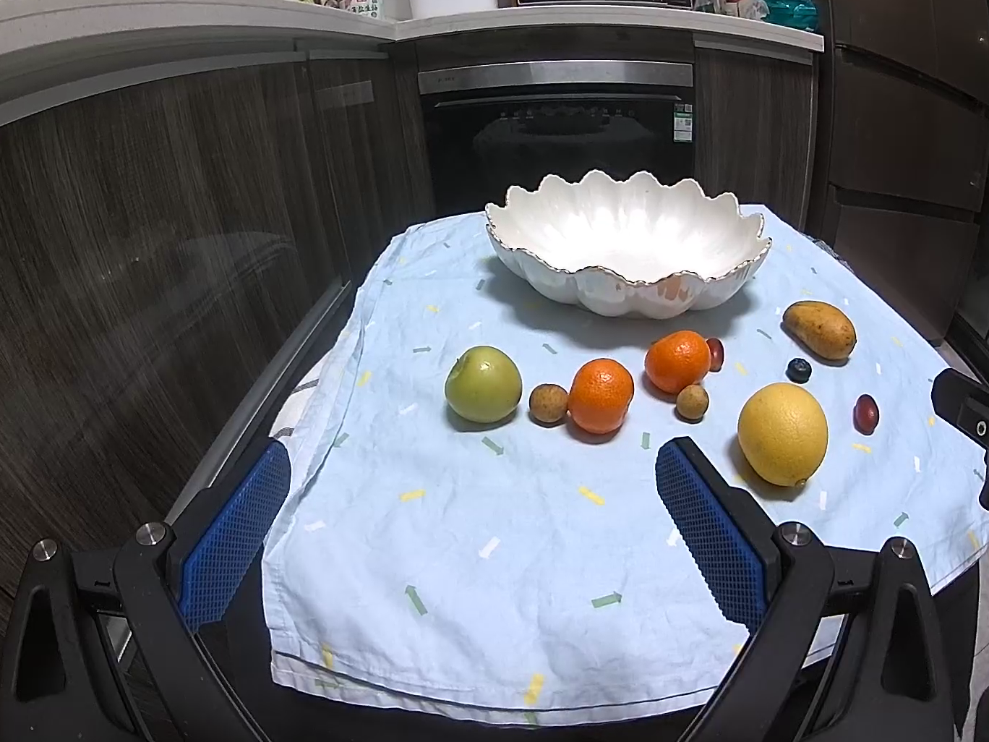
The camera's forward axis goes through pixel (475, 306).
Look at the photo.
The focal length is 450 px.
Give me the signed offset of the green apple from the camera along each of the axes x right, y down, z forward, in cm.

(0.6, 4.2, 26.1)

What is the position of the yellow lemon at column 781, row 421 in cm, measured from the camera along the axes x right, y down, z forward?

(16.3, 5.7, 18.9)

